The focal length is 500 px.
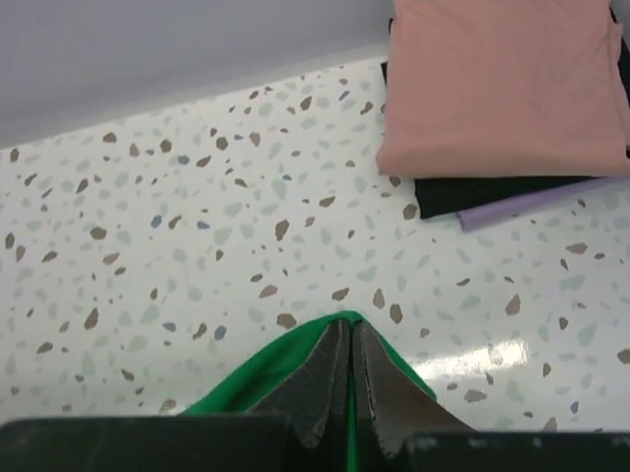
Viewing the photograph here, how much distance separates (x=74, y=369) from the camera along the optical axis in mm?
543

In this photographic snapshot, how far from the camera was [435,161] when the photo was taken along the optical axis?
18.96 inches

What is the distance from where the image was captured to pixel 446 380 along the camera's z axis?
0.465 m

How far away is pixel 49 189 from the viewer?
638mm

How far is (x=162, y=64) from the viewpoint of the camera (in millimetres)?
617

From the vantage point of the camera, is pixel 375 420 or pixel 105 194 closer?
pixel 375 420

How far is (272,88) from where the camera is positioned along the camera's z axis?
2.072ft

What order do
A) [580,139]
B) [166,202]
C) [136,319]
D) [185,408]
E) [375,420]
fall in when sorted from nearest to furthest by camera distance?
[375,420] → [580,139] → [185,408] → [136,319] → [166,202]

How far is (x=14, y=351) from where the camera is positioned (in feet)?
1.849

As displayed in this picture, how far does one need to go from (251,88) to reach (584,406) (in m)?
0.511

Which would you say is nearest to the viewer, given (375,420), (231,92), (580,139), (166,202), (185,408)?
(375,420)

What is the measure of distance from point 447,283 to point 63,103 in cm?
51.3

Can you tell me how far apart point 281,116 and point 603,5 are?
363 millimetres

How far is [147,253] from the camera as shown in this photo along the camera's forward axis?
0.579 meters

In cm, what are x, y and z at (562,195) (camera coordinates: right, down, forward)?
(25.7, -4.2, 50.4)

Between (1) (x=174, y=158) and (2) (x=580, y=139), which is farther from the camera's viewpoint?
(1) (x=174, y=158)

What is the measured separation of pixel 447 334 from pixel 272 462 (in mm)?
473

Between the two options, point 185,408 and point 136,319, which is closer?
point 185,408

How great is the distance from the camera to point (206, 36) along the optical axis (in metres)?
0.590

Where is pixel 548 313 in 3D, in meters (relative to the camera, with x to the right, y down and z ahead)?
(0.228, 0.075, 0.469)

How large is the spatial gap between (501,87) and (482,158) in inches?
3.10

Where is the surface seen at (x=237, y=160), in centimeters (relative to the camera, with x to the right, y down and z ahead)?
(-9.0, -8.8, 60.3)

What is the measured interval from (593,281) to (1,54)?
661 millimetres
